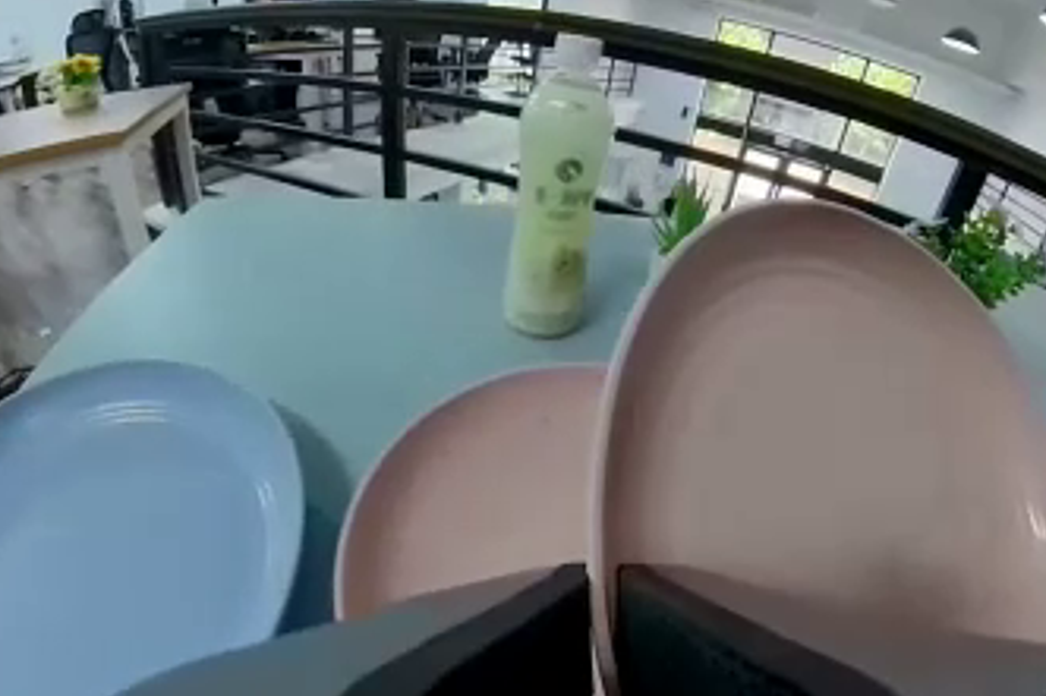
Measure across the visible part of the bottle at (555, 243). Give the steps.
Physical size ≈ 19.0 cm
Edges: (547, 336), (571, 73)
Size in pixels = √((571 - 547)² + (336 - 73)²) = 264 px
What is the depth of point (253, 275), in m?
0.373
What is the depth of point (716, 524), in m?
0.129
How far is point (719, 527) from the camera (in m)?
0.129
